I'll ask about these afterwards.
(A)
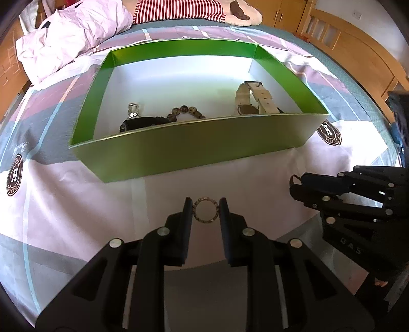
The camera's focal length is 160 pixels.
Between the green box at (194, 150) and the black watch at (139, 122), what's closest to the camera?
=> The green box.
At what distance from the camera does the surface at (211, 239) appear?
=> ~13.8 centimetres.
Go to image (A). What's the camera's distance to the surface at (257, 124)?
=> ~13.1 centimetres.
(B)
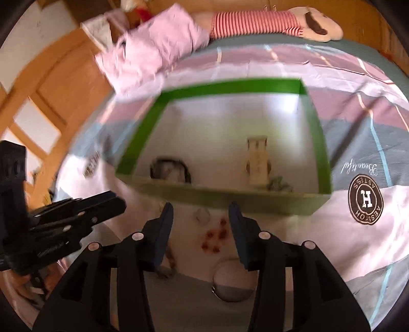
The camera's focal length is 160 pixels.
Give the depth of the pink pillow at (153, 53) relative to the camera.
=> ~51.9 centimetres.
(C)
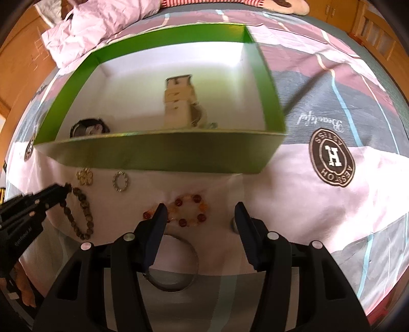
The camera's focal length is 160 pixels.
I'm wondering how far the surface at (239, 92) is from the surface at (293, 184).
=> ~13.5 centimetres.
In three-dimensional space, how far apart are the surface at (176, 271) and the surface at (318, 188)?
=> ~17.1 centimetres.
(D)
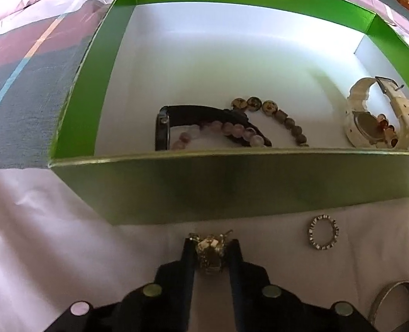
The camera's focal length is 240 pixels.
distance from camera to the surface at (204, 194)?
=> ~9.5 centimetres.
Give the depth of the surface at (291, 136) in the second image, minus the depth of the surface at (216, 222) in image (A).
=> 8.3 centimetres.
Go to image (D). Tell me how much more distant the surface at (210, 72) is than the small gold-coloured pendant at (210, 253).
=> ~7.9 centimetres.
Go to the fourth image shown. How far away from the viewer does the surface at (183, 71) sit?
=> ~19.3 centimetres.
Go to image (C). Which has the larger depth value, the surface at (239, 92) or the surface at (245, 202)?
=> The surface at (239, 92).
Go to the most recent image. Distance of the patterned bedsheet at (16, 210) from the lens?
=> ~12.4 centimetres.
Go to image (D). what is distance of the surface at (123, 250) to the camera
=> ~12.0 centimetres.
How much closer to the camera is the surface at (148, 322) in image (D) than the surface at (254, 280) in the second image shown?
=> 8.3 centimetres.
